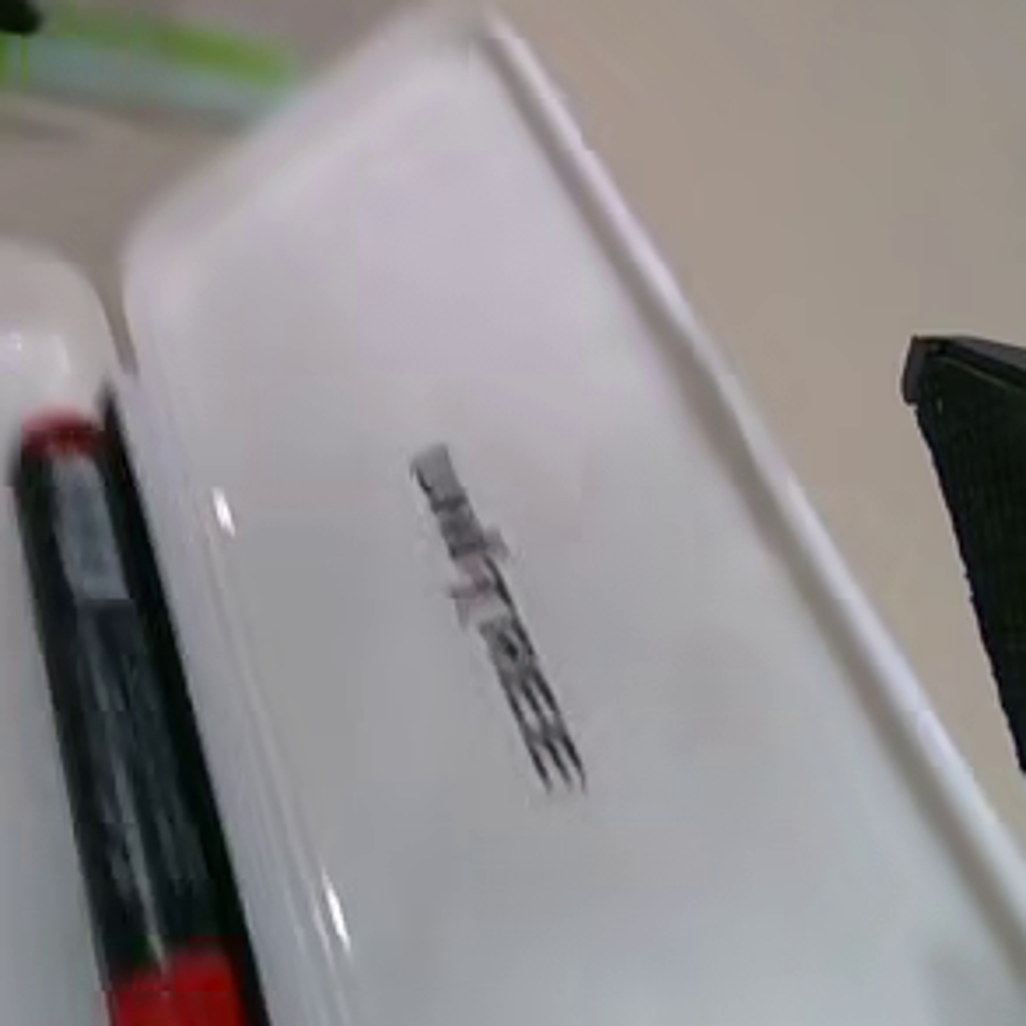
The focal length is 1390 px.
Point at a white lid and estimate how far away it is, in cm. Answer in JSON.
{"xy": [523, 957], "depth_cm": 17.2}
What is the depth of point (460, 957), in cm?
17.7
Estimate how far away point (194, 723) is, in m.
0.21
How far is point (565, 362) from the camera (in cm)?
20.3
